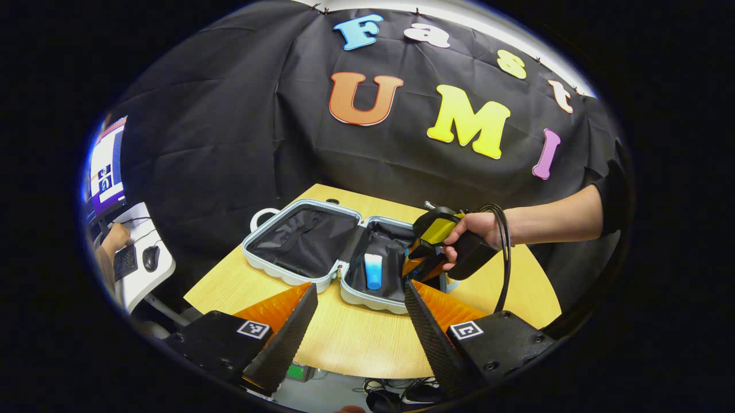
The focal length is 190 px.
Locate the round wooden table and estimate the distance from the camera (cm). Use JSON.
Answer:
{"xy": [356, 344], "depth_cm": 24.1}

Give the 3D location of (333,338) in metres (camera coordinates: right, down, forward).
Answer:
(-0.057, 0.254, 0.244)

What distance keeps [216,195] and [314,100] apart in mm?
640

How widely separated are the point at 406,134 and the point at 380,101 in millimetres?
194

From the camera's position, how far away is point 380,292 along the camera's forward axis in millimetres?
350

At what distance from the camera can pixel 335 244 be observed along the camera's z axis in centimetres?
42.5

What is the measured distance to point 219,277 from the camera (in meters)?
0.282

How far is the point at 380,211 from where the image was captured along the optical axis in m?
0.722

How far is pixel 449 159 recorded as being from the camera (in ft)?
2.211

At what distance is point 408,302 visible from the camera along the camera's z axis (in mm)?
133

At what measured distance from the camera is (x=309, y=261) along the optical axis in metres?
0.352

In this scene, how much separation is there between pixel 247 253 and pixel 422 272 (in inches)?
13.91

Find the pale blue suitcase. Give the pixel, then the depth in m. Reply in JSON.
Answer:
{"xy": [274, 274], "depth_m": 0.315}

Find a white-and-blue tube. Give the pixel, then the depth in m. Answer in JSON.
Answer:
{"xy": [372, 270], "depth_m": 0.392}

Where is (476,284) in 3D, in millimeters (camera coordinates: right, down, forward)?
(313, 235, 411)

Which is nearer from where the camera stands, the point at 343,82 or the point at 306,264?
the point at 306,264

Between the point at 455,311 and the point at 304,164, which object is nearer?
the point at 455,311

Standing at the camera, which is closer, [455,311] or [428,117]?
[455,311]

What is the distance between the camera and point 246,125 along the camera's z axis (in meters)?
0.585

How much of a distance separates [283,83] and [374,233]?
2.802 feet
